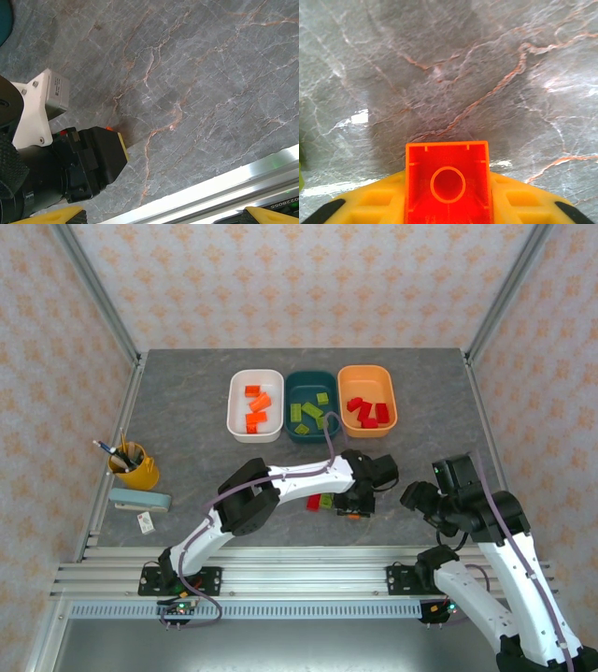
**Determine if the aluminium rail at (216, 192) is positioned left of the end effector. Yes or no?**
no

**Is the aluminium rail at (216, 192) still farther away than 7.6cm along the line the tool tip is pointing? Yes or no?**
yes

